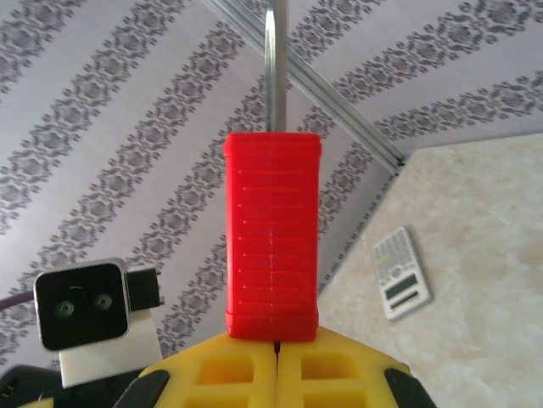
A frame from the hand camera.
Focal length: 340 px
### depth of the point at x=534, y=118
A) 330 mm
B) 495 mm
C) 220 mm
B) 495 mm

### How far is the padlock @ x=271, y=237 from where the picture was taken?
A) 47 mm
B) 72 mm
B) 72 mm

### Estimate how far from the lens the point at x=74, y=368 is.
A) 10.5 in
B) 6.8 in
B) 6.8 in

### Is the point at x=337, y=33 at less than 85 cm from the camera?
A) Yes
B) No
A) Yes

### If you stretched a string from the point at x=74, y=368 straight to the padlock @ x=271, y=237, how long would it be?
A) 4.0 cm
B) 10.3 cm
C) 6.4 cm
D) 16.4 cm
D) 16.4 cm

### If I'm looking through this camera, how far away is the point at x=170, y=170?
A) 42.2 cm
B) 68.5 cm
B) 68.5 cm

